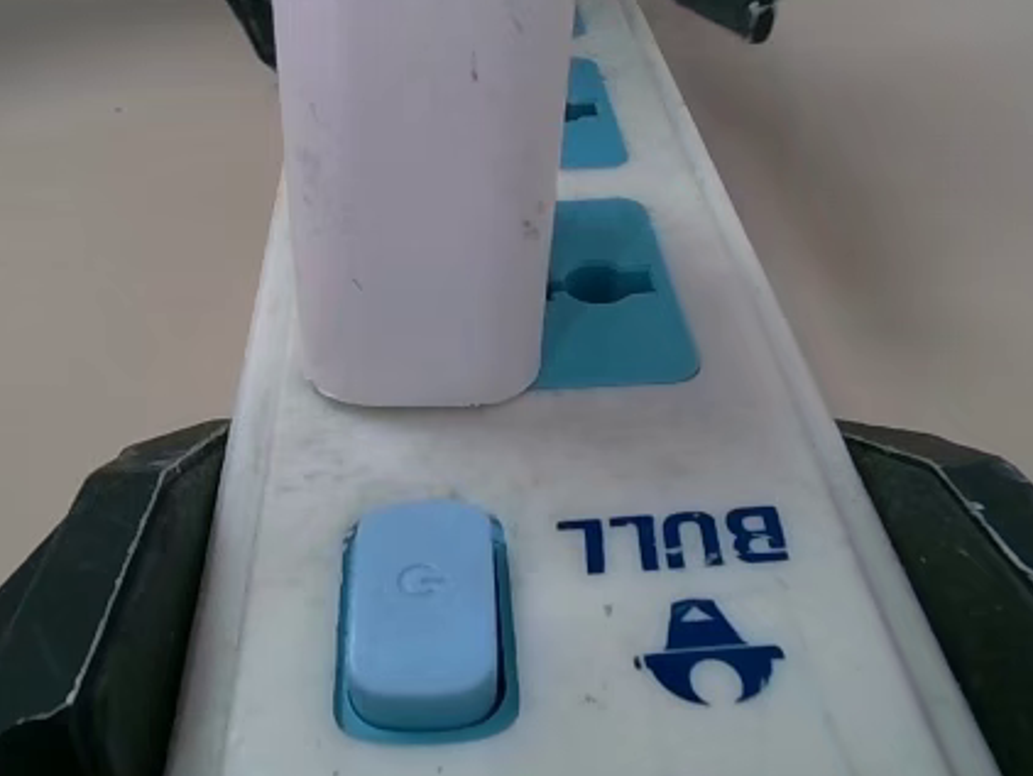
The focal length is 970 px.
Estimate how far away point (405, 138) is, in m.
0.07
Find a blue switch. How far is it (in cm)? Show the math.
Location: (419, 591)
Endpoints: (421, 503), (421, 730)
Apparent size = 730 - 503 = 227 px
Real size ~ 1.7 cm
Depth = focal length * real size / apparent size = 970 * 1.7 / 227 = 7.3 cm
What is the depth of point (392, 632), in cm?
7.0
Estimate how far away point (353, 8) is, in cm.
6.9
